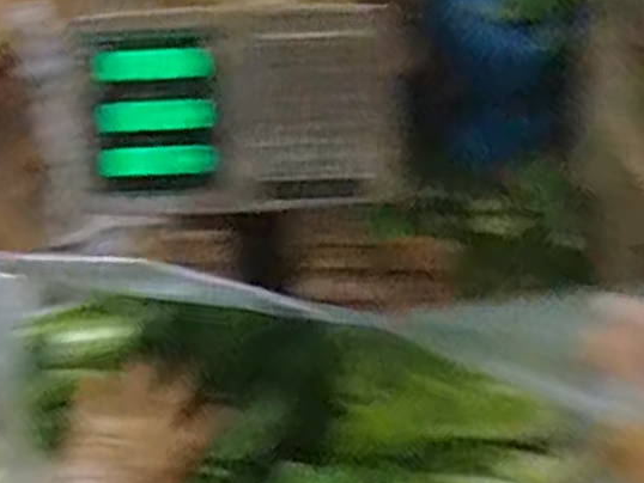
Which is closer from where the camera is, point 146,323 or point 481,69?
point 146,323

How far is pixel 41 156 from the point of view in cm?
159.5

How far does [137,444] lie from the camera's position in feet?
1.82

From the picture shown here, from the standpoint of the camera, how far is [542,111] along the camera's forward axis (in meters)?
1.46

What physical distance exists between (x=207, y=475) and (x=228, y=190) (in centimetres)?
20.1

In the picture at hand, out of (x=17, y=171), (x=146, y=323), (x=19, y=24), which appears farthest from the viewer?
(x=17, y=171)

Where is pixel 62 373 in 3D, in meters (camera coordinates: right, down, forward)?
(-0.182, 0.093, 0.596)

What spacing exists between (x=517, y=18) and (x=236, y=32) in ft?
3.00

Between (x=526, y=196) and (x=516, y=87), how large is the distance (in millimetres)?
187

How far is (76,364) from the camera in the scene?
1.964 ft

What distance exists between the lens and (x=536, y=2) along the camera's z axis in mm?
1410

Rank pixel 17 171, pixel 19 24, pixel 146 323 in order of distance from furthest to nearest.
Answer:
pixel 17 171
pixel 19 24
pixel 146 323

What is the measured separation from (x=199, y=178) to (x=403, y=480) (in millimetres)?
263

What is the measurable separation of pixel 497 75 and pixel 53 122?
0.80m

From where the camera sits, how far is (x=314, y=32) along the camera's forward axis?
61.3cm

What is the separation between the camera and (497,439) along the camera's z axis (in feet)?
1.99

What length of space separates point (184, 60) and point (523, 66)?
951 millimetres

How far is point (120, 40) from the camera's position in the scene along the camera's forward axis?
1.976 feet

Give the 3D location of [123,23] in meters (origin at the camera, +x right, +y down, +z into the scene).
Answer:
(-0.141, -0.155, 0.602)

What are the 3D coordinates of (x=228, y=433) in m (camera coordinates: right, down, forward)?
(-0.062, 0.126, 0.559)

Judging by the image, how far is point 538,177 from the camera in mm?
1475

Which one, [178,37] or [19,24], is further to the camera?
[19,24]

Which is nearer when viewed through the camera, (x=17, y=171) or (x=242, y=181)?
(x=242, y=181)
